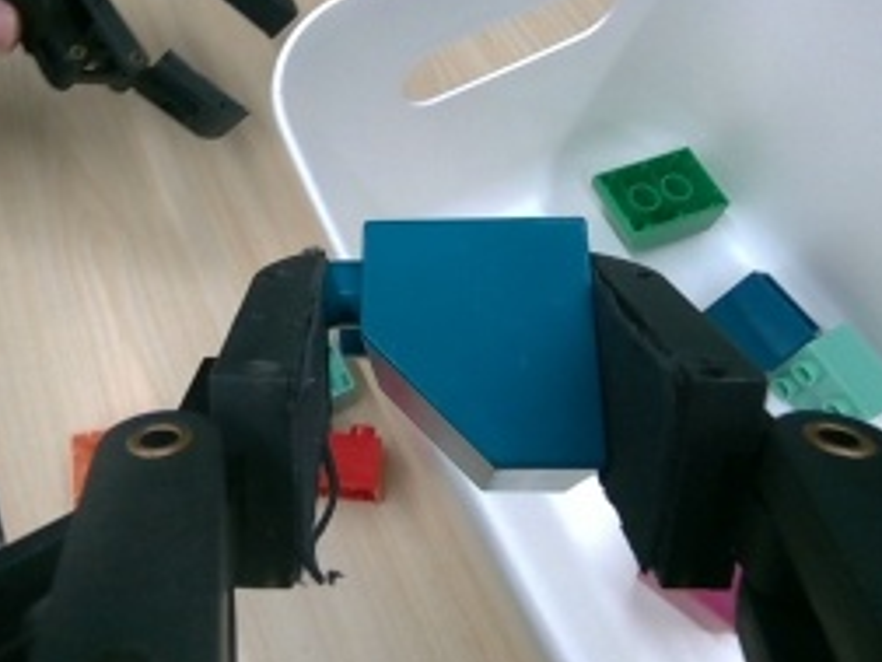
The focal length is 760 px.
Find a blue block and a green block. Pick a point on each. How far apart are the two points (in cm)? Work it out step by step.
Blue block: at (757, 316), depth ~ 28.5 cm
Green block: at (666, 201), depth ~ 31.2 cm
Offset in the image plane ~ 5.2 cm
Depth offset = 31.2 - 28.5 = 2.7 cm
Straight-line distance = sqrt(offset in the image plane**2 + depth offset**2) = sqrt(5.2**2 + 2.7**2) = 5.9 cm
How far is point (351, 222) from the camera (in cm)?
27.2
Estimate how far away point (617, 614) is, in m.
0.27
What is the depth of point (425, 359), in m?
0.09
